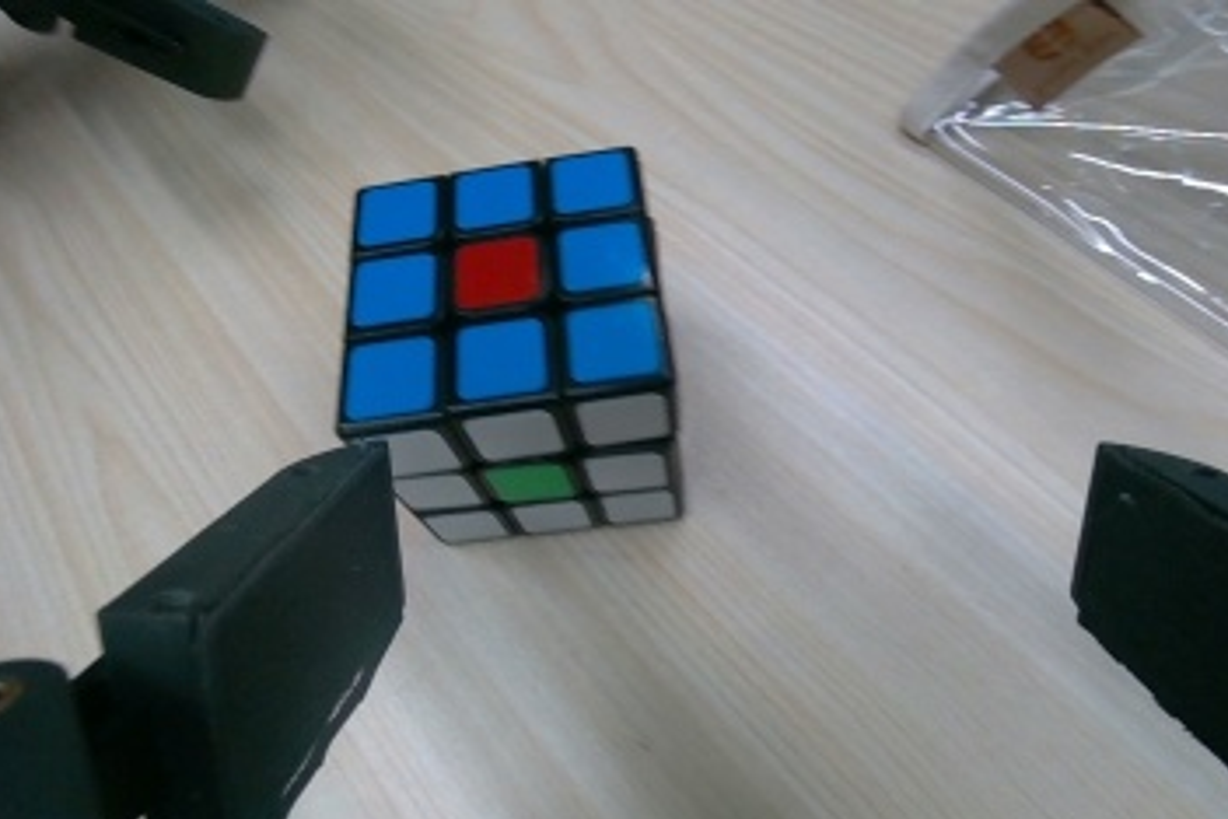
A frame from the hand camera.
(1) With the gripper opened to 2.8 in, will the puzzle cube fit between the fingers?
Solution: Yes.
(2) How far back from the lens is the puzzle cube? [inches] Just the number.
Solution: 5.0
